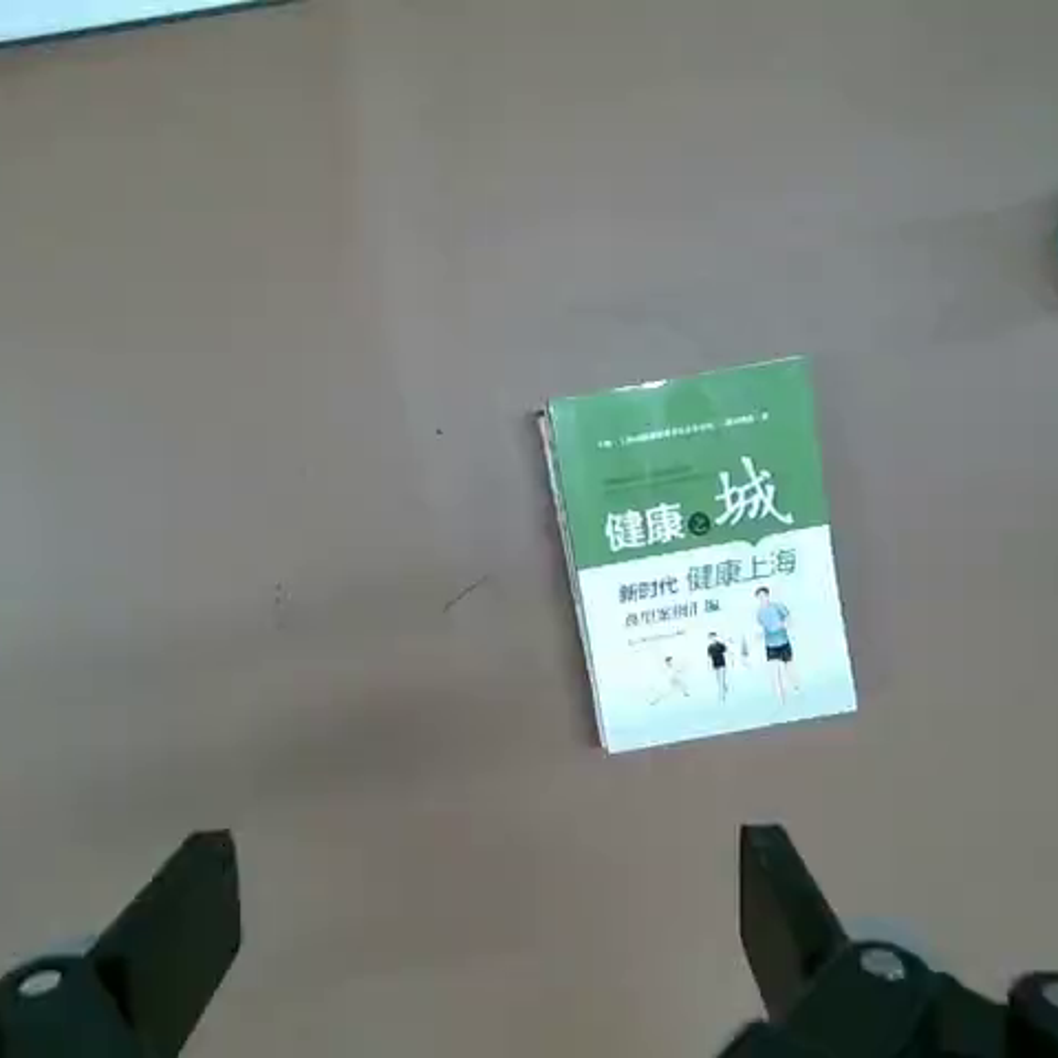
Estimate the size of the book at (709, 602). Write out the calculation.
Real size ≈ 23.7 cm
Opposite edges: (671, 380), (731, 730)
Size in the image = √((731 - 671)² + (730 - 380)²) = 355 px
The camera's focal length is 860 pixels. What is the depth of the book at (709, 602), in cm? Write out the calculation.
Depth = focal length × real size / size in the image = 860 × 23.7 / 355 = 57.4 cm
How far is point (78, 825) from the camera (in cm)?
59.6
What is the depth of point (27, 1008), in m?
0.09
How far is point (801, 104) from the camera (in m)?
0.59
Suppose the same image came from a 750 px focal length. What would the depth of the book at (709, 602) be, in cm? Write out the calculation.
Depth = focal length × real size / size in the image = 750 × 23.7 / 355 = 50.1 cm
